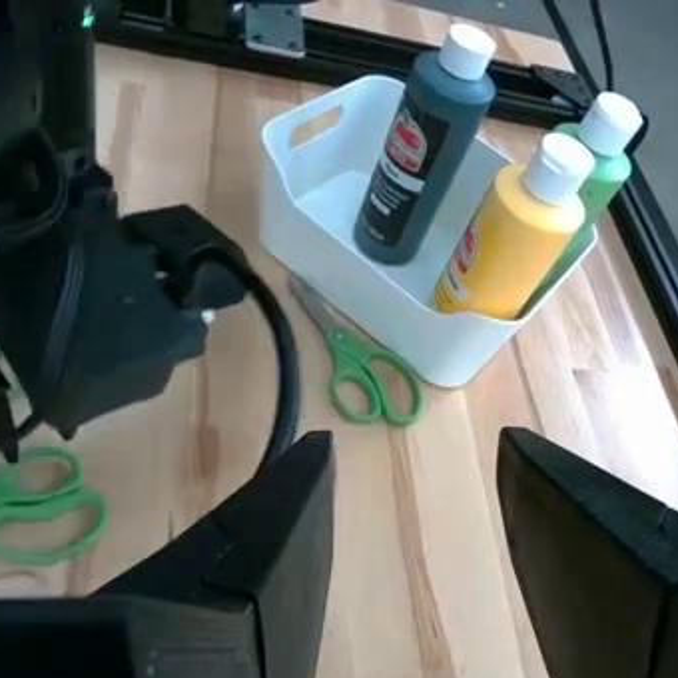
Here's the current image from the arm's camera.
In the gripper frame, the vertical correction needed to align with the dark grey bottle at (447,96) is 6.5 centimeters up.
Centering the tool tip on the white bin at (316,180) calls for a sideways translation of 4.9 centimeters left.
To face the white bin at (316,180) head-on, the arm should shift in its camera frame up.
